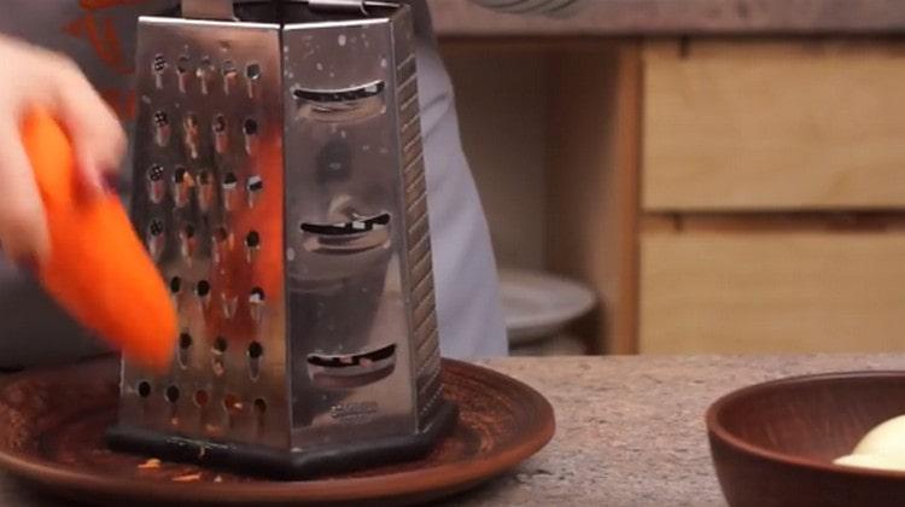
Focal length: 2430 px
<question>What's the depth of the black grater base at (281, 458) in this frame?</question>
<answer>98.8 cm</answer>
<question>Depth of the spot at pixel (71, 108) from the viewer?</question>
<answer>94.5 cm</answer>
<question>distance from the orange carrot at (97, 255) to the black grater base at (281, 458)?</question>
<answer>12.7 cm</answer>
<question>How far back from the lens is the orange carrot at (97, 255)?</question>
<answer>91.6 cm</answer>
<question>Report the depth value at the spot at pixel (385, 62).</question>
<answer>101.5 cm</answer>
